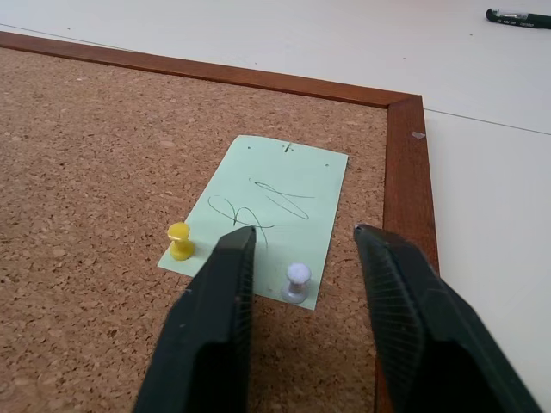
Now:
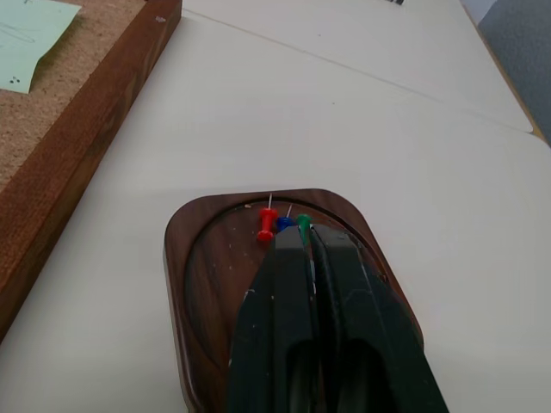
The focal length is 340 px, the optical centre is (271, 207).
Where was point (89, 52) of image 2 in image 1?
[360, 203]
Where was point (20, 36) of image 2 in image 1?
[279, 192]
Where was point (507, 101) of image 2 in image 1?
out of view
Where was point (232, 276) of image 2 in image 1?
out of view
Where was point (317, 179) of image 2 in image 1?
out of view
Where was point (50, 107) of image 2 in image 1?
[354, 316]
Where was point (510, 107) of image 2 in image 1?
out of view
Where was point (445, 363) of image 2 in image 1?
out of view
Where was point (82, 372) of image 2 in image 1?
out of view
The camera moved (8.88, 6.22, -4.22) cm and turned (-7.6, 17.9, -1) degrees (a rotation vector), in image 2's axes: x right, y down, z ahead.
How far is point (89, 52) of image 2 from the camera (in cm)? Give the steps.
In image 1: (360, 203)
Lens distortion: small
Corrected for the turn = (360, 203) rotated by (7.6, -17.9, 1) degrees = (252, 159)
Disparity in x = 252 - 89 = 163 px
Pixels from centre = 252 - 271 = -19 px
Depth = (focal length * move right - pixels from centre * move ahead) / disparity = (340 * 8.88 - (-19) * (-4.22)) / 163 = (3019.2 - 80.18) / 163 = 2939.02 / 163 = 18.0 cm
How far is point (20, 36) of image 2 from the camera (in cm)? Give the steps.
In image 1: (279, 192)
Lens distortion: small
Corrected for the turn = (279, 192) rotated by (7.6, -17.9, 1) degrees = (170, 143)
Disparity in x = 170 - 20 = 150 px
Pixels from centre = 170 - 271 = -101 px
Depth = (focal length * move right - pixels from centre * move ahead) / disparity = (340 * 8.88 - (-101) * (-4.22)) / 150 = (3019.2 - 426.22) / 150 = 2592.98 / 150 = 17.3 cm
